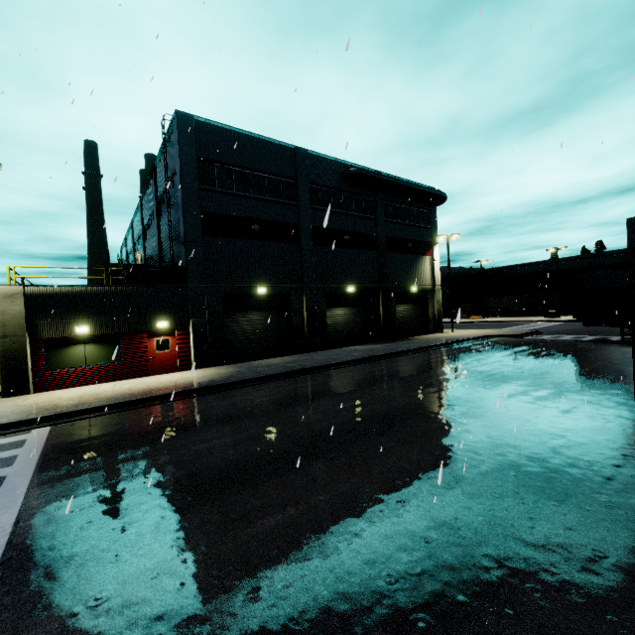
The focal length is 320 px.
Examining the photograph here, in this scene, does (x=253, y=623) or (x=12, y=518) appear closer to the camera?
(x=253, y=623)

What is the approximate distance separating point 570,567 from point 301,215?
22231 millimetres

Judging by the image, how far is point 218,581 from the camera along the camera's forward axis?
3.81 m

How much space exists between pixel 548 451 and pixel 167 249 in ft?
79.5

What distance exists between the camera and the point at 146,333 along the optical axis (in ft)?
56.4

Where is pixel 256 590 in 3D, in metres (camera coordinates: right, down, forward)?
(-0.70, 3.14, 3.65)

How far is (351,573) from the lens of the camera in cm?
380

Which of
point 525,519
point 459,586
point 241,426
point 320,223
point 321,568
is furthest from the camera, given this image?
point 320,223

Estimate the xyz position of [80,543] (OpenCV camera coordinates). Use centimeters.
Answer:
(-346, 330, 464)

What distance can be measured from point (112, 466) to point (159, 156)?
22944 mm

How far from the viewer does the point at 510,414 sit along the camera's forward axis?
8828mm

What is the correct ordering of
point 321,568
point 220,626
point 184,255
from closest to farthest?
point 220,626, point 321,568, point 184,255

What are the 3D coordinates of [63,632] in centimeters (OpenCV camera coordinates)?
(-264, 327, 329)

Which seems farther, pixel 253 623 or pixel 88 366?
pixel 88 366

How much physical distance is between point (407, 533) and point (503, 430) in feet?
15.4

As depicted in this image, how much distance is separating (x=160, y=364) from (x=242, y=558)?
15596mm

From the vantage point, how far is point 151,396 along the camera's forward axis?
40.6ft

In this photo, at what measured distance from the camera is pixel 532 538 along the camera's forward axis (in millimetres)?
4195

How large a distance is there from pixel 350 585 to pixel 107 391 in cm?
1404

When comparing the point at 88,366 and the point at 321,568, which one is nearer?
the point at 321,568

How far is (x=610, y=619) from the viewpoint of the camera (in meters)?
3.08

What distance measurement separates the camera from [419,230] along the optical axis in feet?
103

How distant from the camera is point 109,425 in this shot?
1004cm
